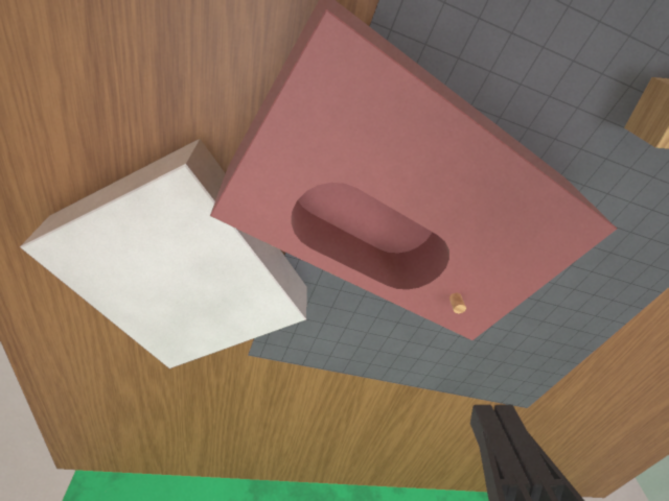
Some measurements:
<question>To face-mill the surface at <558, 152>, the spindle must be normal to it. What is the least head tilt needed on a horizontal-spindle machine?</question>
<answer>90 deg</answer>
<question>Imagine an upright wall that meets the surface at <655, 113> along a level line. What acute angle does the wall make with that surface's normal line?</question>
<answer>90 deg</answer>
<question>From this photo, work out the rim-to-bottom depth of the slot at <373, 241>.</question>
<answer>1.3 inches</answer>
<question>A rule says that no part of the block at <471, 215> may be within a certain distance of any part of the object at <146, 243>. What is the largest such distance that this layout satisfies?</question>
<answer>0.2 inches</answer>
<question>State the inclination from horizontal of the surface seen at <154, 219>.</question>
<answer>0 deg</answer>
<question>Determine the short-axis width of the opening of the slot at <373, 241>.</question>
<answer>1.6 inches</answer>
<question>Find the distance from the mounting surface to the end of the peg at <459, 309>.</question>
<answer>0.4 inches</answer>
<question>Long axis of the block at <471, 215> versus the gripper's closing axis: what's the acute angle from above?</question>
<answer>34 deg</answer>
